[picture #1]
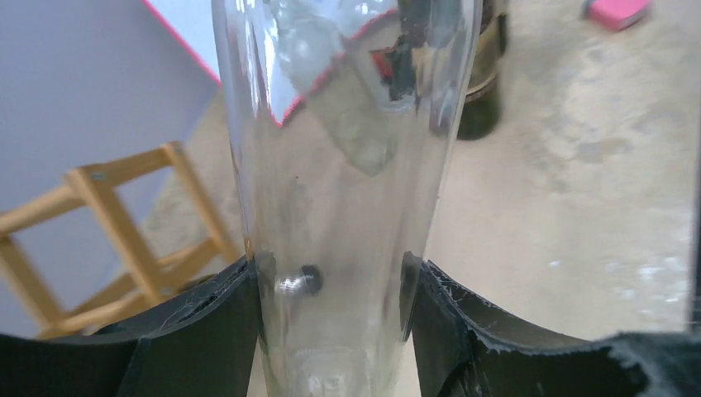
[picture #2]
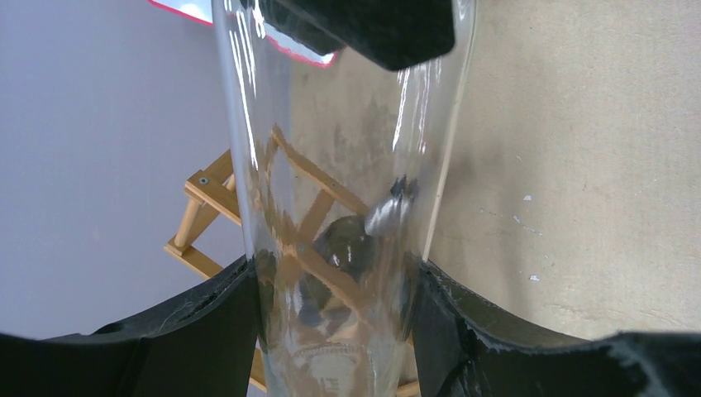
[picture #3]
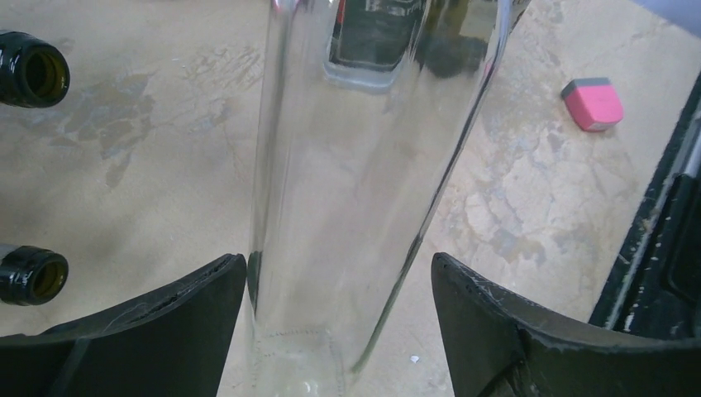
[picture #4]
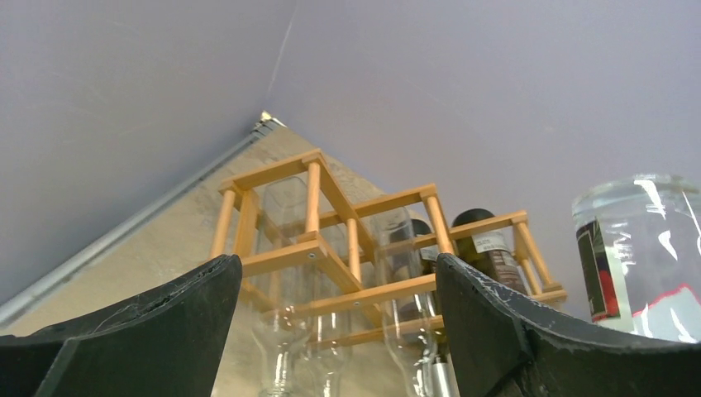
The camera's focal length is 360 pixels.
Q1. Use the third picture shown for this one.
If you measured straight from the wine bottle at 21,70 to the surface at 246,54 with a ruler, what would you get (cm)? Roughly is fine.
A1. approximately 24 cm

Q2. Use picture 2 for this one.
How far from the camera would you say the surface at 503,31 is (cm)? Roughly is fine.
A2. approximately 34 cm

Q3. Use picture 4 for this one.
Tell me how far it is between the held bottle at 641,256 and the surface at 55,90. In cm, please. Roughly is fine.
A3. approximately 52 cm

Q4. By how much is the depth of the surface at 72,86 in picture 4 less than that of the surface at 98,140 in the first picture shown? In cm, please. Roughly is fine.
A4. 20 cm

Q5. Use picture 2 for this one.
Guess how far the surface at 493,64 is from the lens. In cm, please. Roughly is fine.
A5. approximately 34 cm

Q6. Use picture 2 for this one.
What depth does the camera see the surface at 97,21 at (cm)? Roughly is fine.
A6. approximately 52 cm

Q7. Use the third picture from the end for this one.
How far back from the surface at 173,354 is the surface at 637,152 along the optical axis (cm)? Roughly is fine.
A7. approximately 19 cm

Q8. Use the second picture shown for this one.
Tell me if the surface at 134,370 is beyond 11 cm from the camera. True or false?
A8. false

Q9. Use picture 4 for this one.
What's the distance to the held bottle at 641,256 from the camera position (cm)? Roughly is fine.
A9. approximately 27 cm

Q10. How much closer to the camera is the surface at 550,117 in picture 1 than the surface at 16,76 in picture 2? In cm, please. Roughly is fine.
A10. 8 cm

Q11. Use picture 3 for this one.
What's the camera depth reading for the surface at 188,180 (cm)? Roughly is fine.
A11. approximately 29 cm

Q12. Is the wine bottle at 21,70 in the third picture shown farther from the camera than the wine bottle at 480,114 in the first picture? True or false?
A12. false

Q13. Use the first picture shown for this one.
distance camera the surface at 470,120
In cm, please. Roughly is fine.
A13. approximately 38 cm

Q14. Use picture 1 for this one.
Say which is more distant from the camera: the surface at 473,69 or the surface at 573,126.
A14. the surface at 573,126

